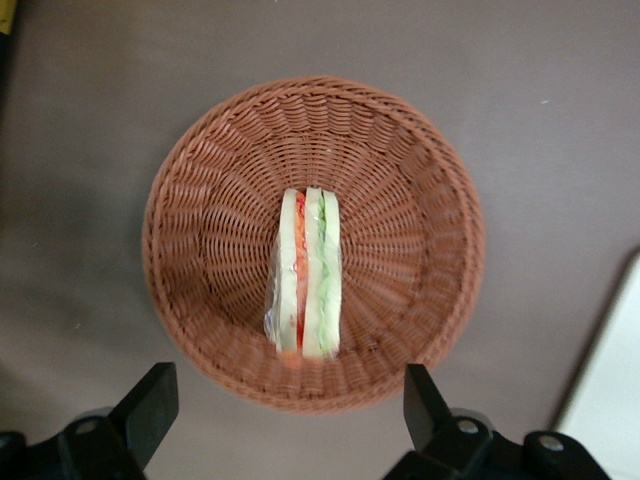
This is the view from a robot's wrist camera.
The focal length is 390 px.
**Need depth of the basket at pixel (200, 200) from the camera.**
Approx. 36.7 cm

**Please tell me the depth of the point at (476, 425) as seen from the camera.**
Approx. 10.3 cm

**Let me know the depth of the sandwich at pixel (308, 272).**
Approx. 30.2 cm

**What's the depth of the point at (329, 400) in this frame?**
Approx. 35.3 cm

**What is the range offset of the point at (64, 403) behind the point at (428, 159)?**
Approx. 8.9 cm

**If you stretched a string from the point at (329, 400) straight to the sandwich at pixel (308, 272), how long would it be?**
Approx. 13.2 cm

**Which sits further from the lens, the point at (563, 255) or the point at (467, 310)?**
The point at (563, 255)

